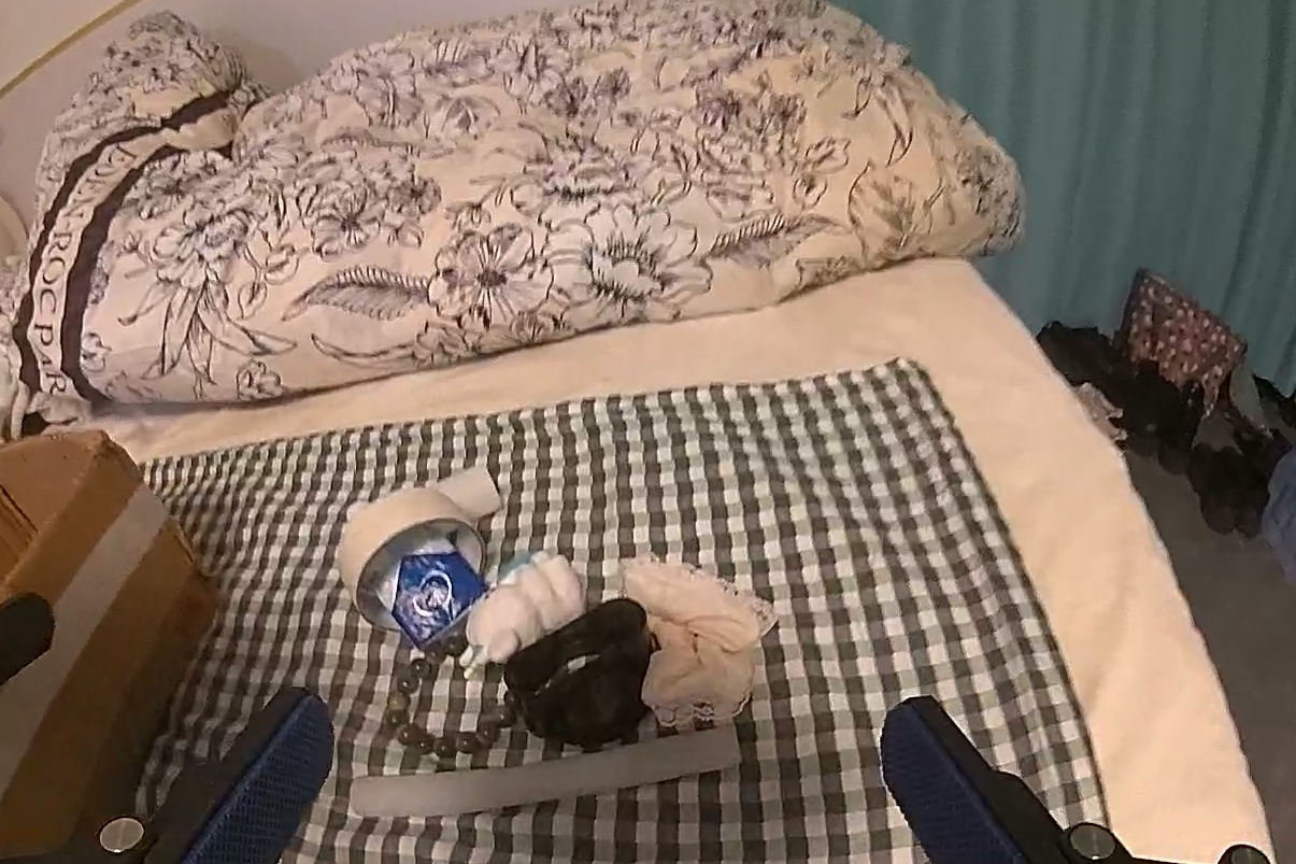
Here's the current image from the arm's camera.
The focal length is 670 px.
Tell me the width of the small white plush toy near (531, 606) in the real world.
A) 11.7cm B) 3.6cm C) 6.5cm
Answer: B) 3.6cm
At what distance from the camera does the rolled floral duvet near (504, 202) appear?
A) 78.6cm B) 52.3cm
Answer: B) 52.3cm
Between the grey bar near (547, 778) and the blue label near (413, 563), what's the distance?
A) 7.7cm B) 14.2cm C) 26.4cm D) 49.0cm
Answer: B) 14.2cm
